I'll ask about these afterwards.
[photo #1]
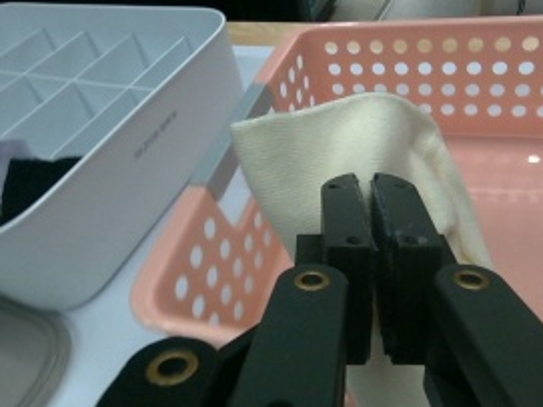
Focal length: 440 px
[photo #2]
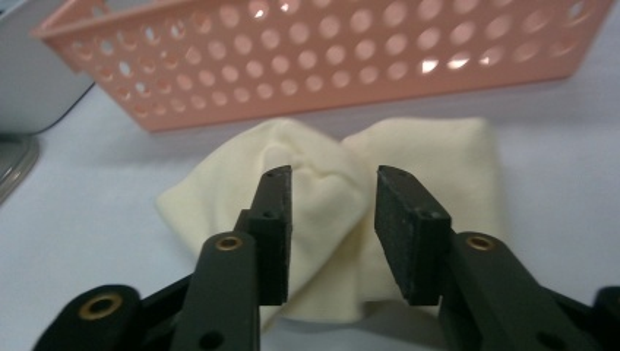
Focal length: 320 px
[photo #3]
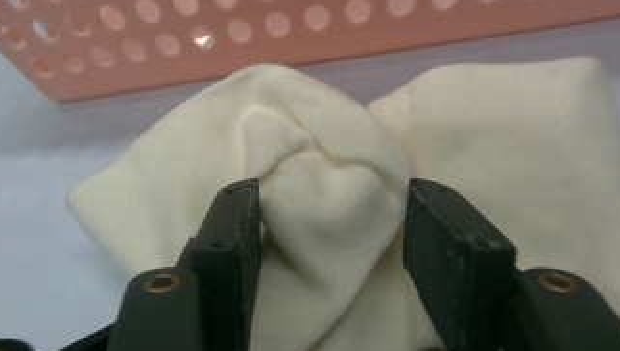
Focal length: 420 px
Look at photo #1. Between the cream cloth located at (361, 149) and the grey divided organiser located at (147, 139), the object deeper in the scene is the grey divided organiser.
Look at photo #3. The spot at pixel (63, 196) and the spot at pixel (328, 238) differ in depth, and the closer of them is the spot at pixel (328, 238).
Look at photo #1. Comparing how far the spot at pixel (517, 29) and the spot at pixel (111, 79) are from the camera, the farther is the spot at pixel (111, 79).
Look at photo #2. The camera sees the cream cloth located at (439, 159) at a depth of 4 inches.
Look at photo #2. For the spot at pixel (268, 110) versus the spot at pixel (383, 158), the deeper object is the spot at pixel (268, 110).
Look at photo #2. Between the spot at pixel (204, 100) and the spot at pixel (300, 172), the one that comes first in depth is the spot at pixel (300, 172).
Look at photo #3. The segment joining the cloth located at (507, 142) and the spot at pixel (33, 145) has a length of 7 inches.
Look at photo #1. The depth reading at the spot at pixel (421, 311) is 3 inches.
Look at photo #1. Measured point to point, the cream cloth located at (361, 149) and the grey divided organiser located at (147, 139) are 8 inches apart.
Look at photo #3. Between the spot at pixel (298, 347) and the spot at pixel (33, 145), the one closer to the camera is the spot at pixel (298, 347).
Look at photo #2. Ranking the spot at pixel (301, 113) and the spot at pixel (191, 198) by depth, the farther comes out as the spot at pixel (301, 113).
